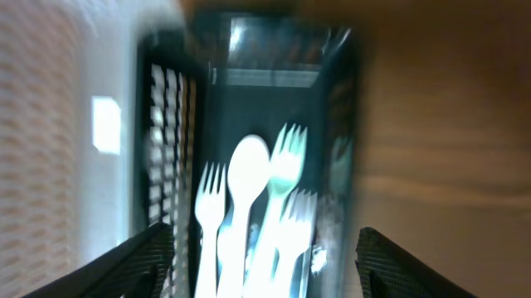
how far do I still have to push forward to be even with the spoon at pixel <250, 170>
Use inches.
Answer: 4.7 in along the approach axis.
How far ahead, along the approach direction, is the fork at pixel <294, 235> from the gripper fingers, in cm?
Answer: About 10.0 cm, forward only.
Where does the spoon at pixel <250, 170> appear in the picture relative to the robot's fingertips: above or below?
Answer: In the picture, the spoon at pixel <250, 170> is above the robot's fingertips.
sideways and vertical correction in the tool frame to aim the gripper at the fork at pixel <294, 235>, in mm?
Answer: Go 25 mm right and 87 mm down.
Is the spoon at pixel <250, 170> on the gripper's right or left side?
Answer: My answer: left.
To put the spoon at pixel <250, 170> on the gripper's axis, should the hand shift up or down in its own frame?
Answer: Move the gripper down.
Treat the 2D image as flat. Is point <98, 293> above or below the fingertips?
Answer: In the 2D image, point <98, 293> is below the fingertips.
